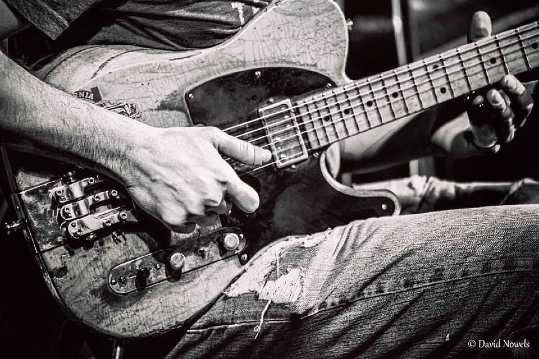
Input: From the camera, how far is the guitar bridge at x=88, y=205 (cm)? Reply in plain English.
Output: Around 66.8 cm.
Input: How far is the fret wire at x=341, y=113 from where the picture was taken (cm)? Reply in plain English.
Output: 75.6 cm from the camera.
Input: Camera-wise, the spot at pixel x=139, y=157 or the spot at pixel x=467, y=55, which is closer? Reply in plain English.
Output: The spot at pixel x=139, y=157.
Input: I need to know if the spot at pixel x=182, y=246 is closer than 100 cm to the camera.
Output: yes
